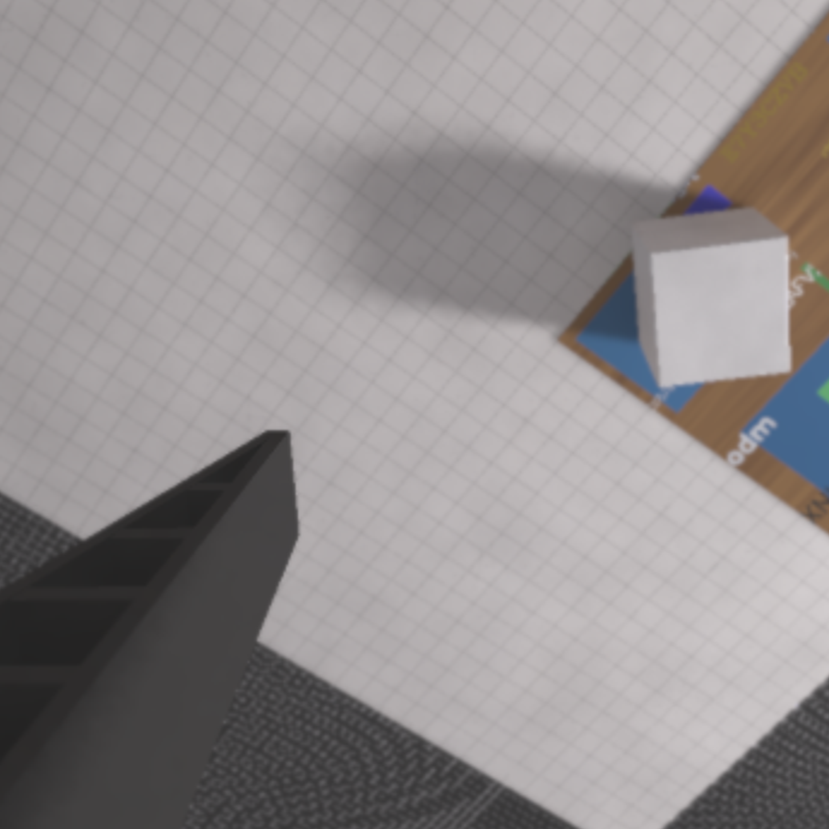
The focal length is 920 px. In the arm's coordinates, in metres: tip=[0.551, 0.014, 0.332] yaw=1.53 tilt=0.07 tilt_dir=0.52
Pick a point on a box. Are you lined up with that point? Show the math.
Box: pixel (712, 296)
Going straight down, the gripper lands at: (522, 142)
Error right in the image ~ 0.084 m
Error up in the image ~ -0.064 m
Image right, in the arm's axes = (cos(yaw), sin(yaw)) = (cos(1.53), sin(1.53)) = (0.041, 0.999)
Image up, in the arm's axes = (-sin(yaw), cos(yaw)) = (-0.999, 0.041)
Move = error right * image right + error up * image up = 0.084 * (0.041, 0.999) + (-0.064) * (-0.999, 0.041) = (0.067, 0.081) m
Target = tip + move = (0.551, 0.014) + (0.067, 0.081) = (0.618, 0.095) m
Length of the move = sqrt(0.067**2 + 0.081**2) = 0.105 m
Lined up (within 0.02 m)? 0.105 >= 0.02, so no
